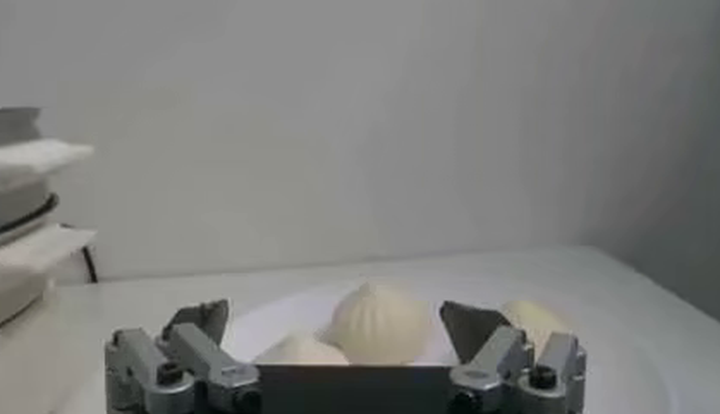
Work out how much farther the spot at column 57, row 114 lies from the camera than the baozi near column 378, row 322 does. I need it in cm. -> approx. 17.0 cm
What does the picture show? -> A robot gripper is in front of a white plate holding pale, bun-like items on a white table, with a stacked white and grey object at the left.
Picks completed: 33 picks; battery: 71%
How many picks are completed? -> 33 picks have been completed.
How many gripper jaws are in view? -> Two jaws
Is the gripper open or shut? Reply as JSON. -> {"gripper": "open"}
